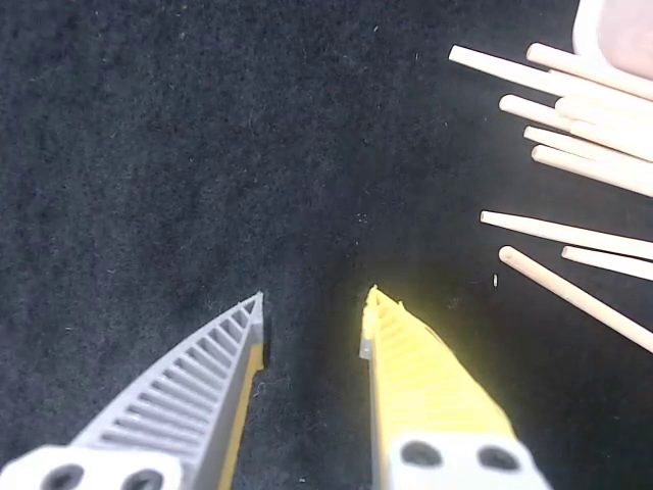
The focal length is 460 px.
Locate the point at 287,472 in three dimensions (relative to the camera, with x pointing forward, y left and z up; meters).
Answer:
(0.157, 0.009, -0.079)

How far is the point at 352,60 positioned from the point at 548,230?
0.091 meters

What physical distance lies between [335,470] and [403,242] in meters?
0.081

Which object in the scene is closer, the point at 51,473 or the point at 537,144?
the point at 51,473

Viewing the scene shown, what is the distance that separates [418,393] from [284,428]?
0.261 ft

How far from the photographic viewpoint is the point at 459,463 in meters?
0.073

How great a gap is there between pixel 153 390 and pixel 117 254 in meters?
0.082

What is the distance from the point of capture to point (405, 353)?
106 millimetres

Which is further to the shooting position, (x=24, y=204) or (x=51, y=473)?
(x=24, y=204)

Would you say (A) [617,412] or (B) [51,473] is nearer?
(B) [51,473]

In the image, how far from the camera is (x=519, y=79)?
0.164m

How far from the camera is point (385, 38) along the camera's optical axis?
167 millimetres

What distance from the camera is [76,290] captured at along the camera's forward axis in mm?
159

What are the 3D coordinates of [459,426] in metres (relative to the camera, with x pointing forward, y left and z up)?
(0.084, -0.026, -0.034)

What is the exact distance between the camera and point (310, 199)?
0.534ft

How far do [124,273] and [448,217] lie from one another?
0.373 feet

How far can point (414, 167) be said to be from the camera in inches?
6.46

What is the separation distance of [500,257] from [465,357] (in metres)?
0.037

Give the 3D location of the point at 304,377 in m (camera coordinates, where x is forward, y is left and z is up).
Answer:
(0.159, 0.003, -0.047)

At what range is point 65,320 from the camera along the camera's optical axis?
0.520 ft

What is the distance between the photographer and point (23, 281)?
0.522ft
